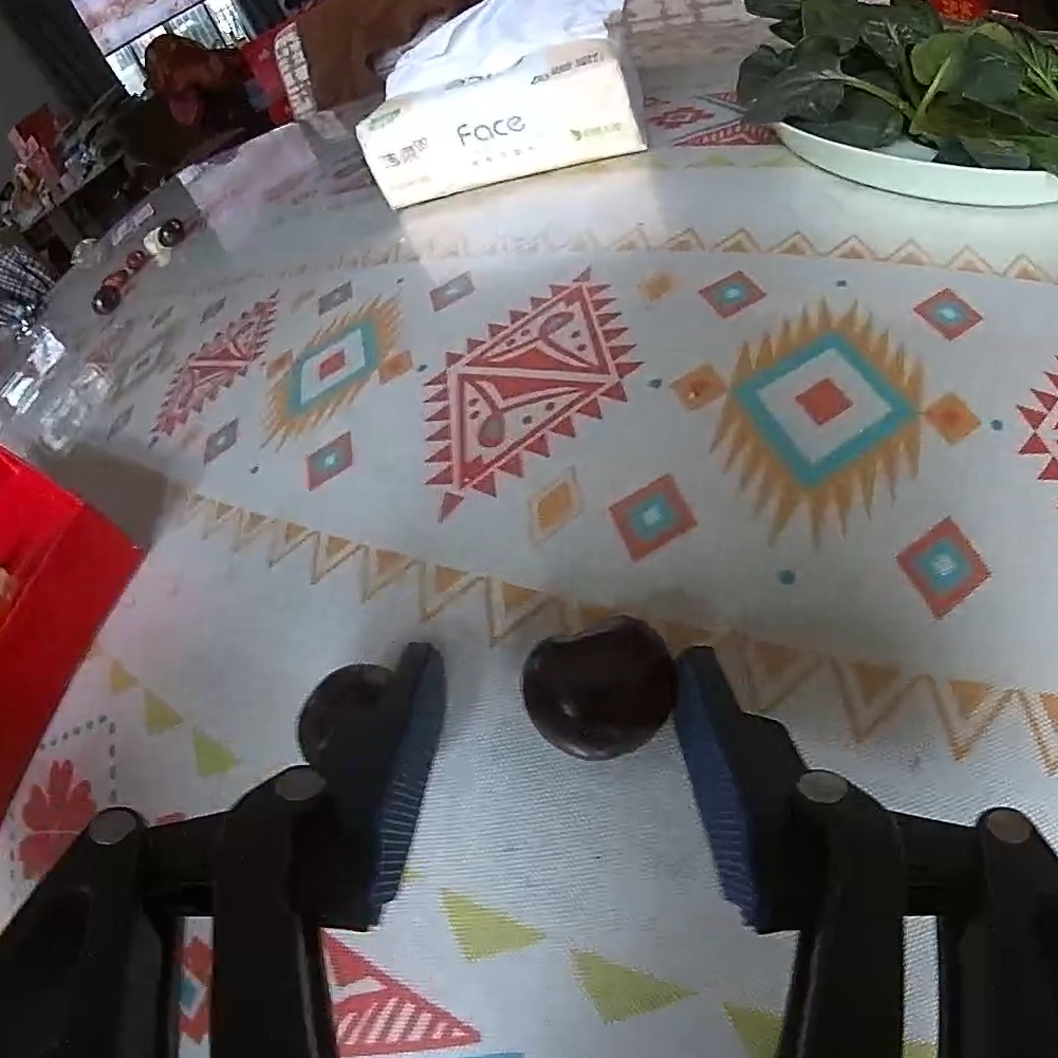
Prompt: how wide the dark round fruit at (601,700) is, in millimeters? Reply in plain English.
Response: The width of the dark round fruit at (601,700) is 29mm.

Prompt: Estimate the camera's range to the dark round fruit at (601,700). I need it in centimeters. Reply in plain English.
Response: The z-distance from the camera to the dark round fruit at (601,700) is 11.1cm.

